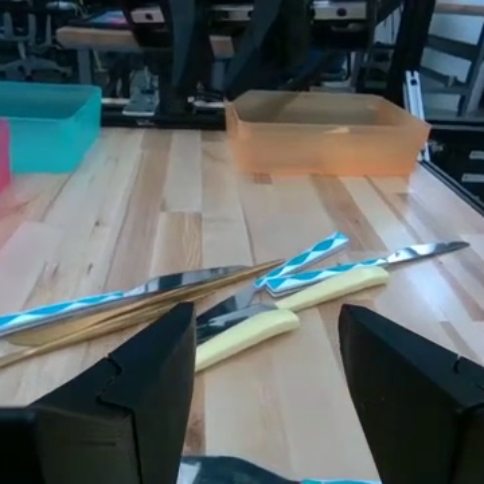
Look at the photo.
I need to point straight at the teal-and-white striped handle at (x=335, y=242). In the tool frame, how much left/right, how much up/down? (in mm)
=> Move the gripper 87 mm right and 78 mm down.
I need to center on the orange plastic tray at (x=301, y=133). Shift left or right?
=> Pretty sure it's right.
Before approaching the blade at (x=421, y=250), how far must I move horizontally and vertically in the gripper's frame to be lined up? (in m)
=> In the gripper frame, pointing the fingers straight at the blade at (x=421, y=250) calls for a shift of 0.169 m right and 0.087 m down.
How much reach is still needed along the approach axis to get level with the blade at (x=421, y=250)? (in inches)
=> The blade at (x=421, y=250) is 11.1 in ahead.
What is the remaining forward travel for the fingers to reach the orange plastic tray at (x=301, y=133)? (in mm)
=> Close to 438 mm.
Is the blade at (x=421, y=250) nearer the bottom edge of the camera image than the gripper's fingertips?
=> No.
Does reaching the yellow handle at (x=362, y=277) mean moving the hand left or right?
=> Right, that's it.
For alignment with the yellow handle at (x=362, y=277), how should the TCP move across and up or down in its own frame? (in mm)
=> The alignment correction needed for the yellow handle at (x=362, y=277) in the gripper's frame is 96 mm right and 87 mm down.
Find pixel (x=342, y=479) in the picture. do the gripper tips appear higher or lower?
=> The gripper tips are higher in the picture.
